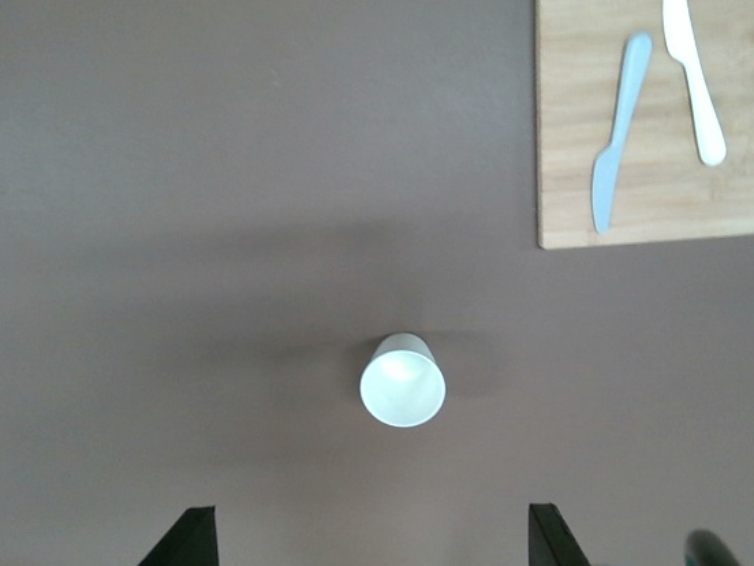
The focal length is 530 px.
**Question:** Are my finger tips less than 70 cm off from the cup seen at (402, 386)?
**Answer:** yes

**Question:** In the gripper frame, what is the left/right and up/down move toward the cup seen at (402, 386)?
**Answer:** right by 0.9 cm; down by 4.1 cm

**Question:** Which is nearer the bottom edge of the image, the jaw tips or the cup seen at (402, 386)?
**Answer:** the jaw tips

